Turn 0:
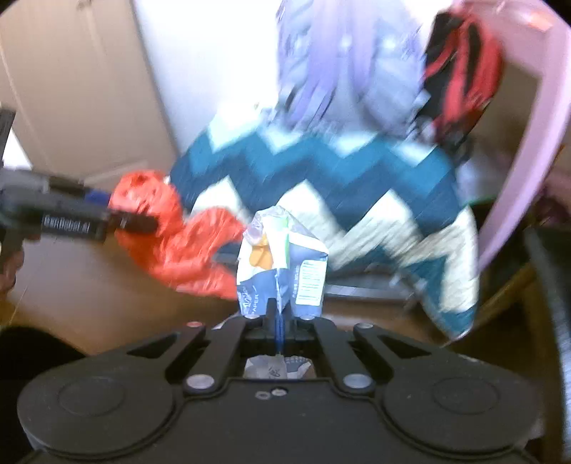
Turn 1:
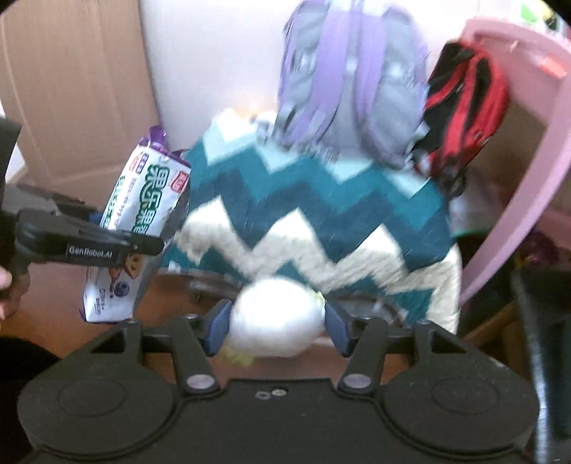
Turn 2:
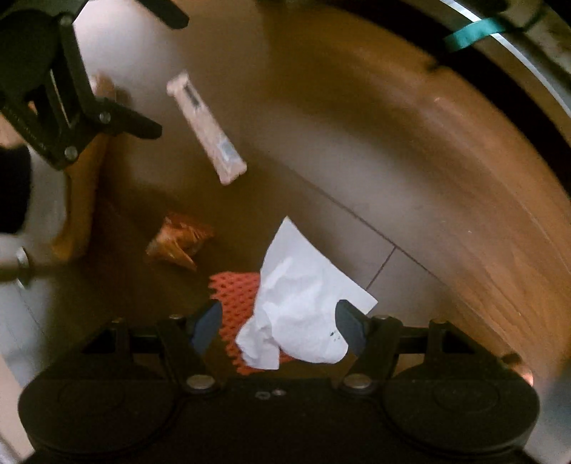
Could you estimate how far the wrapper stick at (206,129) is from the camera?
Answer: About 26.3cm.
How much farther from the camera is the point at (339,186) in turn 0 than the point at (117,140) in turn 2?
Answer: 17.4cm.
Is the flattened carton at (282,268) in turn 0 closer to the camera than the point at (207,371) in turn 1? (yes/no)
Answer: No.
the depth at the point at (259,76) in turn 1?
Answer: About 71.6cm.
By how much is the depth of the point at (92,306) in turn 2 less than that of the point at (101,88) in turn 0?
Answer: 38.8cm.
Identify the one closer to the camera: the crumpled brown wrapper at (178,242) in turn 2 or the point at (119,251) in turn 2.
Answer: The crumpled brown wrapper at (178,242) in turn 2.
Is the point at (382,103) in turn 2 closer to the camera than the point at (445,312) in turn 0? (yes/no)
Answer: Yes.
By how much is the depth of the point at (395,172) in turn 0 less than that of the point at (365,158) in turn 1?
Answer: 11.5cm.
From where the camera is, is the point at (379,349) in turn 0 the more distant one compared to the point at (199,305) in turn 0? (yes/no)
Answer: No.
